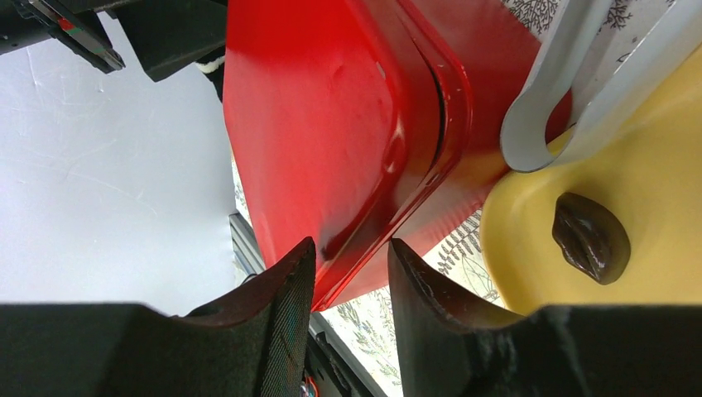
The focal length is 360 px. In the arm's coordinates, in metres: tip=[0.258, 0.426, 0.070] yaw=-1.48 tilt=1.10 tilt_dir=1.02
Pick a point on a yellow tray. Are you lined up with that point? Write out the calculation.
Yellow tray: pixel (639, 178)
Where the gripper would land, going straight down: (352, 246)
Gap right in the image ≈ 0.073 m
Gap up in the image ≈ 0.036 m
Image right, in the arm's axes = (cos(yaw), sin(yaw)) = (cos(-1.48), sin(-1.48)) = (0.091, -0.996)
Image up, in the arm's axes = (-sin(yaw), cos(yaw)) = (0.996, 0.091)
Move = gap right * image right + gap up * image up = 0.073 * (0.091, -0.996) + 0.036 * (0.996, 0.091) = (0.042, -0.069) m
Target = tip + move = (0.258, 0.426) + (0.042, -0.069) = (0.300, 0.357) m
Distance to move = sqrt(0.042^2 + (-0.069)^2) = 0.081 m
Lined up (within 0.02 m)? 0.081 >= 0.02, so no
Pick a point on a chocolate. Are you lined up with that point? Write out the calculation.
Chocolate: pixel (591, 237)
Where the gripper would land, going straight down: (352, 246)
Gap right in the image ≈ 0.067 m
Gap up in the image ≈ 0.016 m
Image right, in the arm's axes = (cos(yaw), sin(yaw)) = (cos(-1.48), sin(-1.48)) = (0.091, -0.996)
Image up, in the arm's axes = (-sin(yaw), cos(yaw)) = (0.996, 0.091)
Move = gap right * image right + gap up * image up = 0.067 * (0.091, -0.996) + 0.016 * (0.996, 0.091) = (0.022, -0.065) m
Target = tip + move = (0.258, 0.426) + (0.022, -0.065) = (0.280, 0.361) m
Distance to move = sqrt(0.022^2 + (-0.065)^2) = 0.069 m
Lined up (within 0.02 m)? 0.069 >= 0.02, so no
